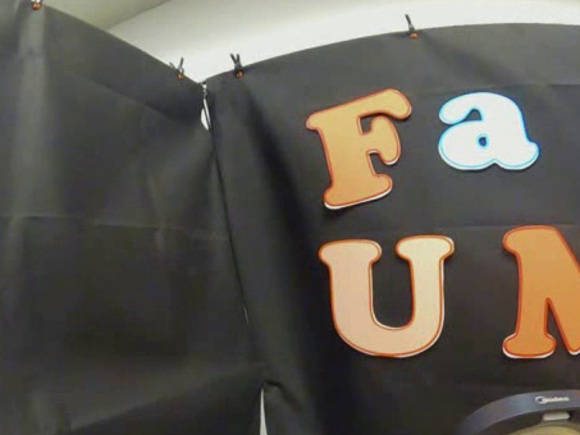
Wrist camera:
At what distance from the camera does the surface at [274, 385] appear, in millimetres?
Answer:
1065 millimetres
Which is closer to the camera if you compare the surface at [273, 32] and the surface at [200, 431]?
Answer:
the surface at [200, 431]
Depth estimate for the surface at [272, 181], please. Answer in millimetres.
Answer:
1198 millimetres
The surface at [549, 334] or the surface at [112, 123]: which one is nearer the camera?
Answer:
the surface at [549, 334]
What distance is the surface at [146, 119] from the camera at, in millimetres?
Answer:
972 millimetres
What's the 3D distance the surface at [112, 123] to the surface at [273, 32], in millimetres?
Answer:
781 millimetres
